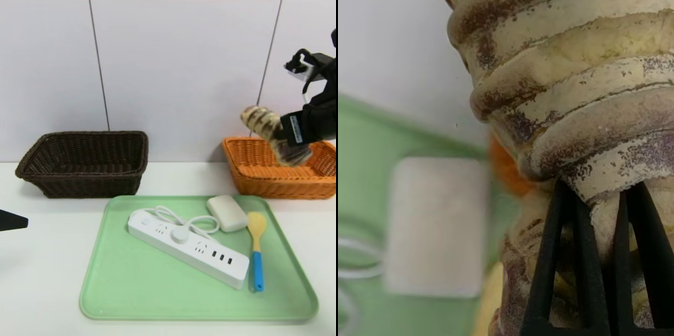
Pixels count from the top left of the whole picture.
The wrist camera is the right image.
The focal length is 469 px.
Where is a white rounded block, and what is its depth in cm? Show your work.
Location: (439, 228)
Endpoints: (431, 296), (442, 157)
Size in pixels = √((442 − 431)² + (296 − 157)²) = 139 px
True size ≈ 8.5 cm
Distance from the camera = focal length × true size ÷ size in pixels = 469 × 8.5 ÷ 139 = 28.7 cm
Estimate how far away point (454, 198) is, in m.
0.287
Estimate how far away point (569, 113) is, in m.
0.095
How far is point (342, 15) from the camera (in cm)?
33.2
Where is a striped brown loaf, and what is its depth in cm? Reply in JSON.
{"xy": [585, 77], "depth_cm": 9.4}
